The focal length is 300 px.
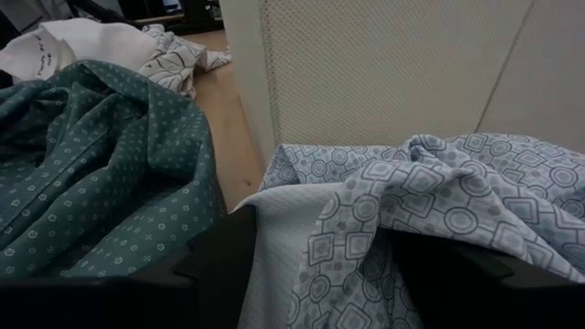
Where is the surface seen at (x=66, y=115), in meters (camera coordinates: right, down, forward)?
(-0.181, -0.039, 0.230)

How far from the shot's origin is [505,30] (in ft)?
0.557

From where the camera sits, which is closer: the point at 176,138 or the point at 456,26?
the point at 456,26

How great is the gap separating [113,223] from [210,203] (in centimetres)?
6.9

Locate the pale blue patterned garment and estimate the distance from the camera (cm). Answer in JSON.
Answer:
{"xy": [430, 201], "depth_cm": 7.4}

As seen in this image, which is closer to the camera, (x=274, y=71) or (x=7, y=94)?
(x=274, y=71)

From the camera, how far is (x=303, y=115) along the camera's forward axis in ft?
0.586

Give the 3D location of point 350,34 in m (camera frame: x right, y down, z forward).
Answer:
(0.028, -0.068, 0.153)

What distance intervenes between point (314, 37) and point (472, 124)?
137mm

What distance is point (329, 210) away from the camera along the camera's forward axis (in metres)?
0.074

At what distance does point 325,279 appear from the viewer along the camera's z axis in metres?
0.075

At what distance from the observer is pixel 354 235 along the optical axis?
7.3cm

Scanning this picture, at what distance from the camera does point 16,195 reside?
162 millimetres

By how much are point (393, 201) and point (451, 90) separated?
0.147 meters

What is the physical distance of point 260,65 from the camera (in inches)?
6.33

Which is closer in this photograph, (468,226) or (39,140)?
(468,226)

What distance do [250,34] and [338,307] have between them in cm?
14.1

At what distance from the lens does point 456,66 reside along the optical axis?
179 millimetres
